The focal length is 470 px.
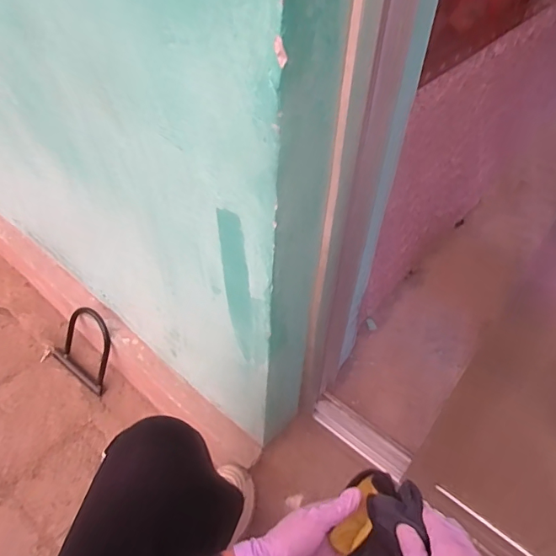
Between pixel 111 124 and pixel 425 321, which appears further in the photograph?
pixel 425 321

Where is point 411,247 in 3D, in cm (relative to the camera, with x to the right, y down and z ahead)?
(33.3, -7.7, 117.8)

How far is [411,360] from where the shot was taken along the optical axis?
3.527 feet

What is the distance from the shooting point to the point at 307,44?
394 mm

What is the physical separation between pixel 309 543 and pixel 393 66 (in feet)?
1.57

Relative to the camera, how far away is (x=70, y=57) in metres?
0.60

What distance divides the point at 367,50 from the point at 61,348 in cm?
107.8

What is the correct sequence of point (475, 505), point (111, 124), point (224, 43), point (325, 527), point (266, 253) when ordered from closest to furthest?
1. point (224, 43)
2. point (325, 527)
3. point (266, 253)
4. point (111, 124)
5. point (475, 505)

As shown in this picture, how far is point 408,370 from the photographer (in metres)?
1.05

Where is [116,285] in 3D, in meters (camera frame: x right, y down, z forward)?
(-0.350, 0.016, 1.025)

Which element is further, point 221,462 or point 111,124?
point 221,462

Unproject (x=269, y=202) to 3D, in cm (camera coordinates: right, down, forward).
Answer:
(-0.8, -7.7, 48.5)

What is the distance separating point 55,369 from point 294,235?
0.93 metres

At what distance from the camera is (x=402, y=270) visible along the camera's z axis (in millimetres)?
1207

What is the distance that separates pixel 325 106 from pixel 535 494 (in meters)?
0.65

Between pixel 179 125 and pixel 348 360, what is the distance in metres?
0.71

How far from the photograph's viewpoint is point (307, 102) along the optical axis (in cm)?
42.9

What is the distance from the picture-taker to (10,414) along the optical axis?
111.6 centimetres

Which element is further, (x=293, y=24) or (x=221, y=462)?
(x=221, y=462)

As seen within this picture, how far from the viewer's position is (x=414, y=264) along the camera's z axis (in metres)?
1.25

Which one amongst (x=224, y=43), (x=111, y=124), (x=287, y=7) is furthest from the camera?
(x=111, y=124)

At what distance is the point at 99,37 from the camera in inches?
20.92

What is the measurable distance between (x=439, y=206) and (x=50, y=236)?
38.16 inches
